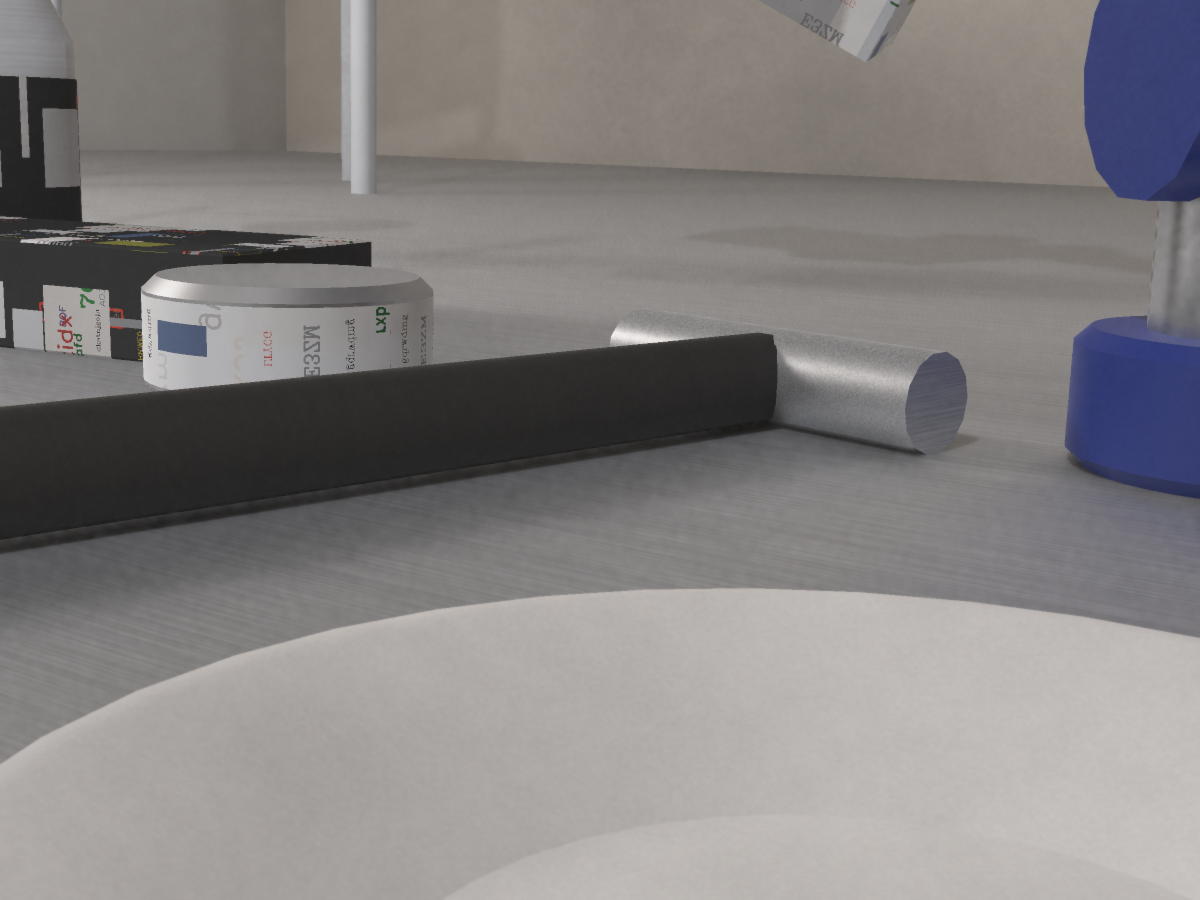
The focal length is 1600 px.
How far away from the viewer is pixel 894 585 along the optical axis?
0.956 ft

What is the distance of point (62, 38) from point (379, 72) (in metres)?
3.120

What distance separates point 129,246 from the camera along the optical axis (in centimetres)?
52.5

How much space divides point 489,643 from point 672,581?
97mm

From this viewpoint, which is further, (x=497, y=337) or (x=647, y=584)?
(x=497, y=337)

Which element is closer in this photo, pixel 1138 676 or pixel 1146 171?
pixel 1138 676

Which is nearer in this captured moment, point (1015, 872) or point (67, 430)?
point (1015, 872)

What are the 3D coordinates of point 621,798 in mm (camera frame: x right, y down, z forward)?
(2, 40, 181)

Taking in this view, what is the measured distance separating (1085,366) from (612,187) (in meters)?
1.794

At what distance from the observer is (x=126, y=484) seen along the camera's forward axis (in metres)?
0.307

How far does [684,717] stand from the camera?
19.3cm

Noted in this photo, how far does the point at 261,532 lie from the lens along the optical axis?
0.316 m

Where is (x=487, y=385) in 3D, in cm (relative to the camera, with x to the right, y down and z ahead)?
(-2.6, -1.5, 36.7)

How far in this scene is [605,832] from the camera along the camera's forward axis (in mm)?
177

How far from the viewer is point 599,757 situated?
18.6 centimetres

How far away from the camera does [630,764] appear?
186 mm

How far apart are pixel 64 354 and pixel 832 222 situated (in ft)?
3.336
